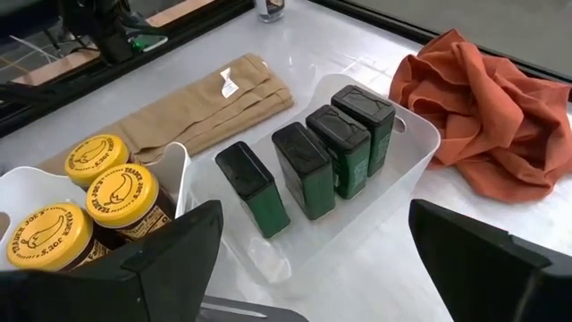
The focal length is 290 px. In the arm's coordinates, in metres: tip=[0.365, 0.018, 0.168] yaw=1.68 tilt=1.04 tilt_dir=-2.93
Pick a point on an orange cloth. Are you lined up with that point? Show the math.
Orange cloth: at (474, 107)
Going straight down, the gripper lands at: (338, 312)
Gap right in the picture ~ 0.161 m
Gap up in the picture ~ 0.183 m
Picture right, in the arm's axes = (cos(yaw), sin(yaw)) = (cos(1.68), sin(1.68)) = (-0.109, 0.994)
Picture up, in the arm's axes = (-sin(yaw), cos(yaw)) = (-0.994, -0.109)
Move = gap right * picture right + gap up * picture up = 0.161 * (-0.109, 0.994) + 0.183 * (-0.994, -0.109) = (-0.199, 0.140) m
Target = tip + move = (0.365, 0.018) + (-0.199, 0.140) = (0.166, 0.158) m
Distance to move = sqrt((-0.199)**2 + 0.140**2) = 0.243 m
Lined up (within 0.02 m)? 0.243 >= 0.02, so no
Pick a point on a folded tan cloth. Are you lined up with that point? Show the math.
Folded tan cloth: at (210, 103)
Going straight down, the gripper lands at: (338, 312)
Gap right in the picture ~ -0.160 m
Gap up in the picture ~ 0.280 m
Picture right, in the arm's axes = (cos(yaw), sin(yaw)) = (cos(1.68), sin(1.68)) = (-0.109, 0.994)
Picture up, in the arm's axes = (-sin(yaw), cos(yaw)) = (-0.994, -0.109)
Move = gap right * picture right + gap up * picture up = -0.160 * (-0.109, 0.994) + 0.280 * (-0.994, -0.109) = (-0.261, -0.190) m
Target = tip + move = (0.365, 0.018) + (-0.261, -0.190) = (0.104, -0.172) m
Distance to move = sqrt((-0.261)**2 + (-0.190)**2) = 0.323 m
Lined up (within 0.02 m)? 0.323 >= 0.02, so no
